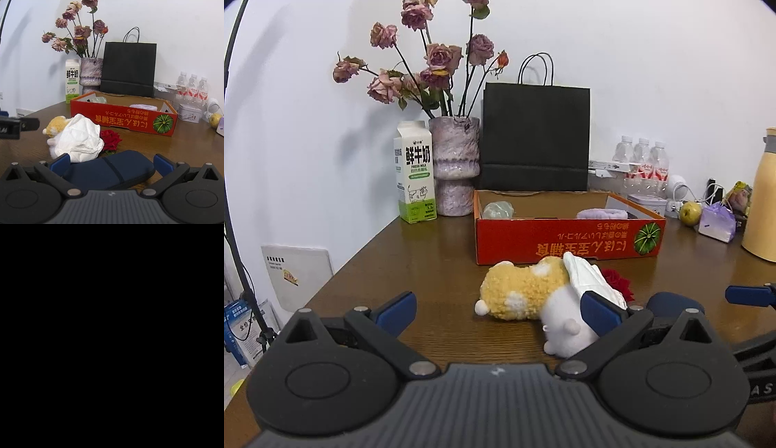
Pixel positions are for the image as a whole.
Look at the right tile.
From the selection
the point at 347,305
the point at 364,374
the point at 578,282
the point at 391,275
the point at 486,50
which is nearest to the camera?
the point at 364,374

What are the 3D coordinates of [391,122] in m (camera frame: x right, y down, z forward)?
(-0.311, -0.310, 0.652)

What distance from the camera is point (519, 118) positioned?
0.558m

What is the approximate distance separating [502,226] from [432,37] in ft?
2.033

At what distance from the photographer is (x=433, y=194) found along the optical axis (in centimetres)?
58.6

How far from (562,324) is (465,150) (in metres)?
0.473

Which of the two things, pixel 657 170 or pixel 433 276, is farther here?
pixel 657 170

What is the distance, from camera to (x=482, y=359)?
208 millimetres

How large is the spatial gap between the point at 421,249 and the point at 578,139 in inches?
16.75

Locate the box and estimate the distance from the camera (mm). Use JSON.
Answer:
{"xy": [569, 241], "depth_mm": 375}

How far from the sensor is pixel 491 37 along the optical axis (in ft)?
1.884

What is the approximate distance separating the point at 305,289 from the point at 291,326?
1.064 m

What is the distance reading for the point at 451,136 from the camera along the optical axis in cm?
55.1

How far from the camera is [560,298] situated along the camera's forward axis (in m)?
0.219

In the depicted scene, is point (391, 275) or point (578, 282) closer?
point (578, 282)

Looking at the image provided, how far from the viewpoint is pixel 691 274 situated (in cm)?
33.5

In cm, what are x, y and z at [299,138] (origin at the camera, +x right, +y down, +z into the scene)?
(-68.2, -31.3, 64.6)

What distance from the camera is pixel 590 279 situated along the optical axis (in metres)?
0.231
